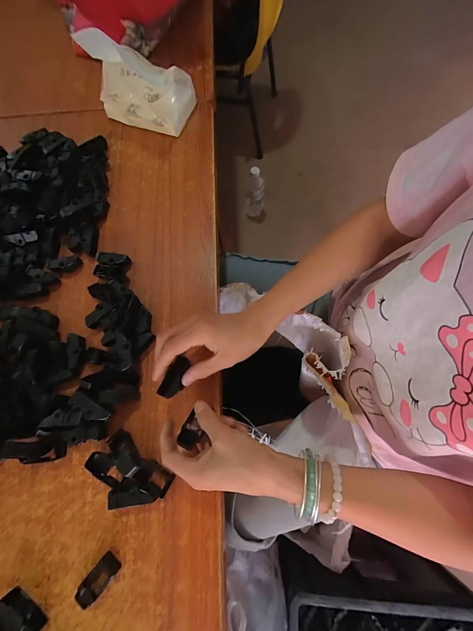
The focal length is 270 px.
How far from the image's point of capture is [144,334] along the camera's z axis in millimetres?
343

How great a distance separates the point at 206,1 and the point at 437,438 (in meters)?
0.763

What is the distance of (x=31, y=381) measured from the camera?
0.325m

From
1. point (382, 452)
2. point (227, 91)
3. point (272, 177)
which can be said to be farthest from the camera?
point (272, 177)

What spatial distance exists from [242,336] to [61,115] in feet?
1.696

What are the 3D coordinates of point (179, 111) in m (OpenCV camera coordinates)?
(-0.093, -0.333, 0.438)

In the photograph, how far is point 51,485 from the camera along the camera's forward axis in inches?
12.40

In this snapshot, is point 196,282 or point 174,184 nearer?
point 196,282

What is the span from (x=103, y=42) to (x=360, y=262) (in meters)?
0.442

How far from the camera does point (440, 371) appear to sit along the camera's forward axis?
206 mm

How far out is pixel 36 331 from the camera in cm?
34.3

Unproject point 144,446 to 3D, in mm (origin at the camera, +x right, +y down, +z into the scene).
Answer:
(-110, 157, 320)

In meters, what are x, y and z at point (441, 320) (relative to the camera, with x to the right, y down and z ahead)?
(0.153, 0.004, 0.201)

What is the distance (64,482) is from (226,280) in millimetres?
391

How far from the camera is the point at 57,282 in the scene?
0.381 metres

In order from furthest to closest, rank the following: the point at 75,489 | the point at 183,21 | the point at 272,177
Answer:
the point at 272,177
the point at 183,21
the point at 75,489

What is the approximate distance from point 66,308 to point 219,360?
0.818 ft

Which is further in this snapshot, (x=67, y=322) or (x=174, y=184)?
(x=174, y=184)

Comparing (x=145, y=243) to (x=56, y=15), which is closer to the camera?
(x=145, y=243)

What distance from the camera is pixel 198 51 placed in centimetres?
54.3

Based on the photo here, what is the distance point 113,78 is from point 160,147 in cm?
10.8

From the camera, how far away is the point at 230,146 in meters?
1.186

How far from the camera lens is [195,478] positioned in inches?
9.76
